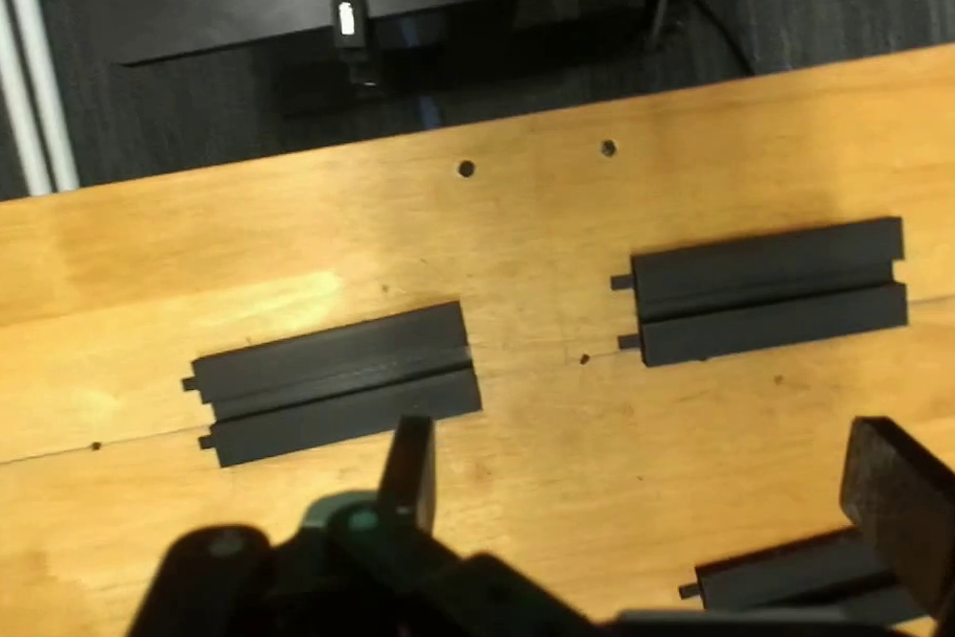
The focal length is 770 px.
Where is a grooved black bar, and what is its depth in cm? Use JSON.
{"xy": [767, 268], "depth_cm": 43.5}
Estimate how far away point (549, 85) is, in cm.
130.0
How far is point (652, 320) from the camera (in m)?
0.443
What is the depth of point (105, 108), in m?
1.300
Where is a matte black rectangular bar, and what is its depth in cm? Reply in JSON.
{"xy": [692, 339], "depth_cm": 43.9}
